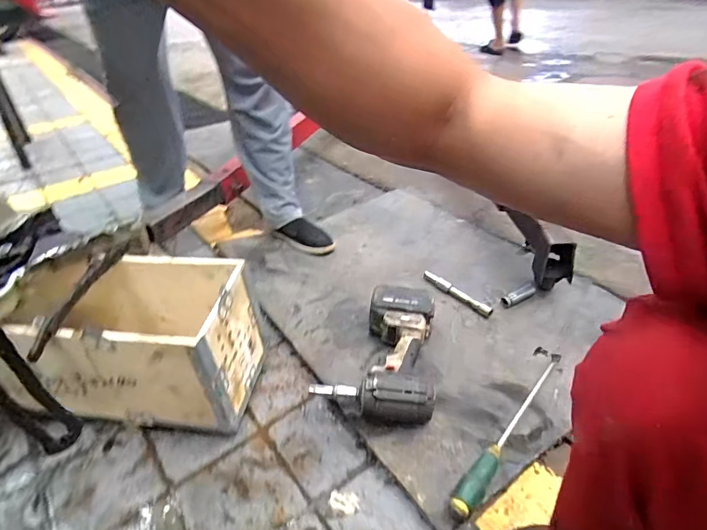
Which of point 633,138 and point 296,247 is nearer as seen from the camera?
point 633,138

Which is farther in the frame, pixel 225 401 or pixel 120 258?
pixel 120 258

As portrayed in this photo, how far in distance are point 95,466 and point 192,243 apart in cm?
62.9

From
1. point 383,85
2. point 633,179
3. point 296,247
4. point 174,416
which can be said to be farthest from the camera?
point 296,247

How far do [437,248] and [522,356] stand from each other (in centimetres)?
38.3

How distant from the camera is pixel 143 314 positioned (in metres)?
0.81

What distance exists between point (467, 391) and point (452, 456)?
0.13m

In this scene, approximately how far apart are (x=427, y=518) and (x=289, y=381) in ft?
1.07

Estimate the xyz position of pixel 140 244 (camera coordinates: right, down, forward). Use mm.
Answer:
(-390, -38, 786)

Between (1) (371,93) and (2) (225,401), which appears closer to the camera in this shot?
(1) (371,93)

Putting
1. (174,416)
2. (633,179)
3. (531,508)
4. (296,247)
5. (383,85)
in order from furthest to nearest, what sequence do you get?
(296,247) > (174,416) > (531,508) > (383,85) > (633,179)

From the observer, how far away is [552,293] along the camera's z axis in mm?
927

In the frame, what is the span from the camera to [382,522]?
59.4cm

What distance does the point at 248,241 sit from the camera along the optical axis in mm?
1126

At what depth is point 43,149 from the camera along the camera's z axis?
1.83m

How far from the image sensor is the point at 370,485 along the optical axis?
2.071 feet

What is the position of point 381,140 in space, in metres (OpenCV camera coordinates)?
(0.020, -0.089, 0.309)

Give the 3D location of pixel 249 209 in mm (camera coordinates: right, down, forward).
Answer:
(-345, -184, 1424)

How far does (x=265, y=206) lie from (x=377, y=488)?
0.74 meters

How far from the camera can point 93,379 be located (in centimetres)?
64.7

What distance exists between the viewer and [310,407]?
0.74 m

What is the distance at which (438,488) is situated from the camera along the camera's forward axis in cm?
60.8

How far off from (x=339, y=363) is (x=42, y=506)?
0.49 m
